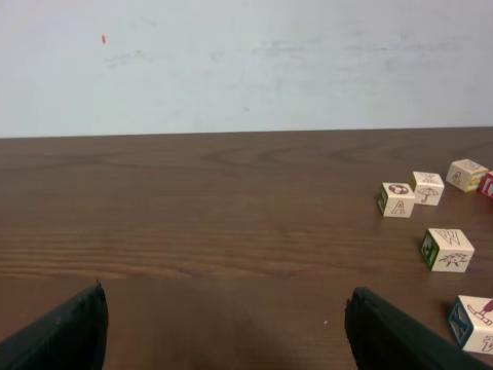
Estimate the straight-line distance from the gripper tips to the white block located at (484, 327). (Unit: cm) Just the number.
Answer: 24.0
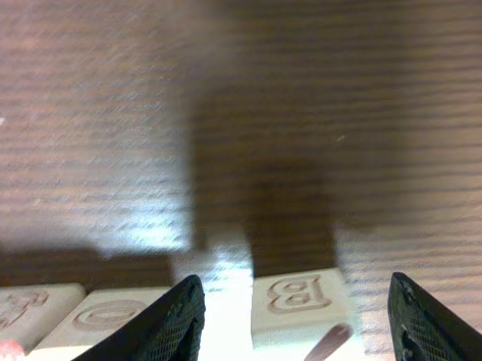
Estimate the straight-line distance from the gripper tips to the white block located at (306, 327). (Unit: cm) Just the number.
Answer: 0.9
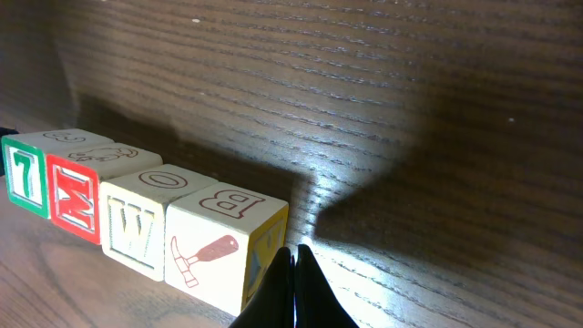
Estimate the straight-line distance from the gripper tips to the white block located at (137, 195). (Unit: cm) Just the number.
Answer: 5.3
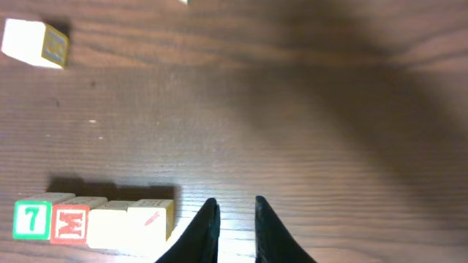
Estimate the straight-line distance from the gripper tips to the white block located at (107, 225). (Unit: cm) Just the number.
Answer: 14.0
